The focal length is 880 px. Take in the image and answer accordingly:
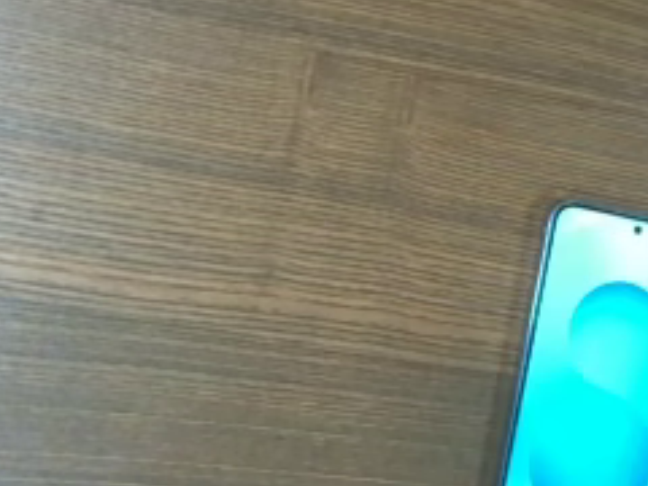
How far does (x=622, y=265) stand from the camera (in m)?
0.323

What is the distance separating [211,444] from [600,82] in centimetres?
19.8

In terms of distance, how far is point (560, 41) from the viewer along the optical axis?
0.328 metres

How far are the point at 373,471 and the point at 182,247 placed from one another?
106 mm

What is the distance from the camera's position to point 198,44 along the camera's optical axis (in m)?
0.317

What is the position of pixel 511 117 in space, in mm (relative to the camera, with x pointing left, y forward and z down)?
(-71, 327, -48)

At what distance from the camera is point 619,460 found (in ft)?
1.061

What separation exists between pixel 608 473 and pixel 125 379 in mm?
181

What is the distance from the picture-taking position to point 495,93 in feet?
1.072

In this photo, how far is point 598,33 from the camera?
32.9 centimetres

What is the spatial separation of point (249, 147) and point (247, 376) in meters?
0.081

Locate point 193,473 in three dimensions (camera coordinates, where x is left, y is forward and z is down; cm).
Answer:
(4.4, 31.9, 8.1)

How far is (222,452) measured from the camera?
32.0cm

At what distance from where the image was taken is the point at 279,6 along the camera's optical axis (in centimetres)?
32.0

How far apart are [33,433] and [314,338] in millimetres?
97

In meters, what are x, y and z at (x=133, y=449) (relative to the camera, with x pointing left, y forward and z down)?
(0.064, 0.317, 0.071)

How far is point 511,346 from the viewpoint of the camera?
12.93 inches

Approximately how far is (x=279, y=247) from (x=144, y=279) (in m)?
0.046
